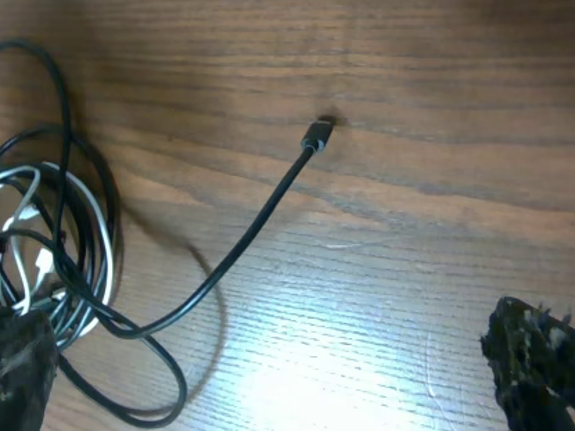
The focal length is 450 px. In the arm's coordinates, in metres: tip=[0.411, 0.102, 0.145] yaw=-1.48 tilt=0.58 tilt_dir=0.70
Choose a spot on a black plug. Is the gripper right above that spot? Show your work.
Black plug: at (320, 130)
Where the gripper would land: (363, 264)
Offset right in the picture ~ -0.020 m
Offset up in the picture ~ 0.071 m
Picture right, in the arm's axes = (cos(yaw), sin(yaw)) = (cos(-1.48), sin(-1.48)) = (0.091, -0.996)
Picture up, in the arm's axes = (-sin(yaw), cos(yaw)) = (0.996, 0.091)
Move = offset right * picture right + offset up * picture up = -0.020 * (0.091, -0.996) + 0.071 * (0.996, 0.091) = (0.069, 0.026) m
Goal = tip + move = (0.411, 0.102) + (0.069, 0.026) = (0.480, 0.128) m
Length of the move = sqrt(0.069**2 + 0.026**2) = 0.074 m
Lined up (within 0.02 m)? 0.074 >= 0.02, so no
